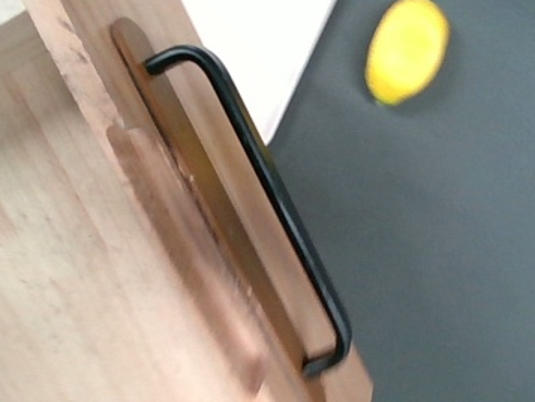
Operator: If the picture were rotated 90 degrees to the right, would the handle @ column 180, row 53 sit above or below the yellow lemon?
Robot: Above
Operator: Which side of the photo is the handle not on, right or left?
Robot: Right
Operator: Where would you grab the yellow lemon, its right or left side, to pull it out toward the nearest side edge of the image?
Robot: Right
Operator: Would a student be correct in claiming the camera is closer to the handle than to the yellow lemon?
Robot: Yes
